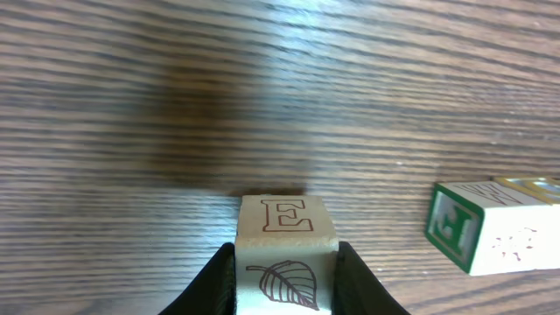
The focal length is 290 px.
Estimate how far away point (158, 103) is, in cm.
10.2
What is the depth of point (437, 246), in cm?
13.1
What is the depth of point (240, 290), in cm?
8.5
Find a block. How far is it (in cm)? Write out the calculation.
Location: (286, 241)
Edges: (235, 255), (335, 255)
Apparent span = 335 - 235 = 100 px
Real span ≈ 2.9 cm
Depth = focal length * real span / apparent span = 290 * 2.9 / 100 = 8.4 cm
